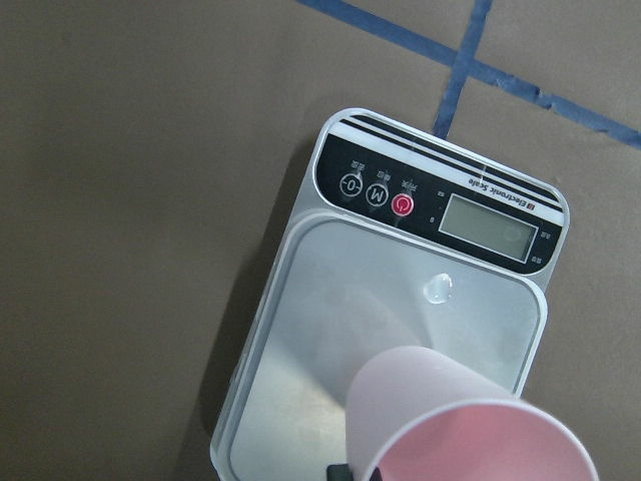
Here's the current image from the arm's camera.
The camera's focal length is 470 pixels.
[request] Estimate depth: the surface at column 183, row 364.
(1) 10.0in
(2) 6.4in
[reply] (1)
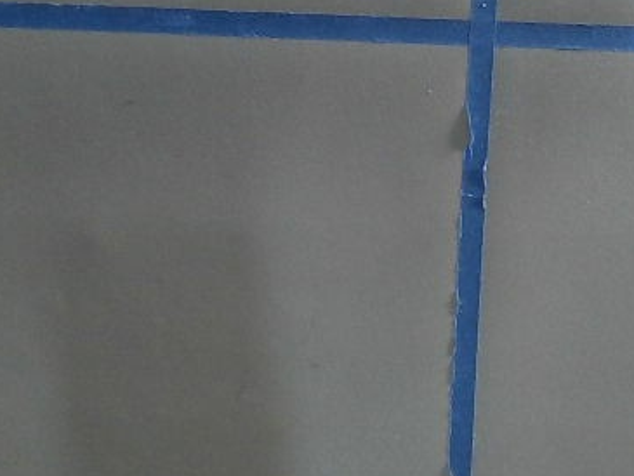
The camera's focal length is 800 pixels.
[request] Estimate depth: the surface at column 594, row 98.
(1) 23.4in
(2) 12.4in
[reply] (2)
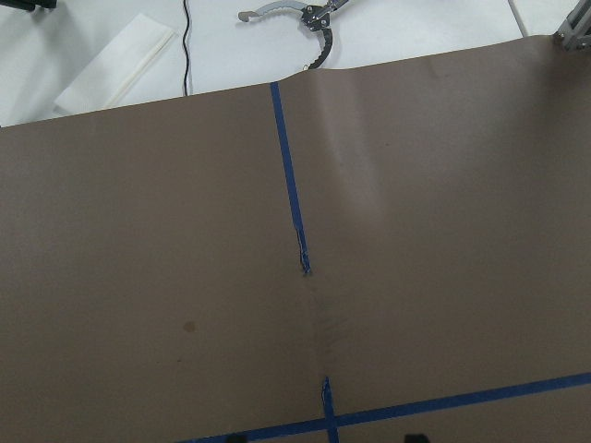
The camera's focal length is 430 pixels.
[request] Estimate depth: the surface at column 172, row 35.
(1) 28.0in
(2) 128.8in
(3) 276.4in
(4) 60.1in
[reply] (1)
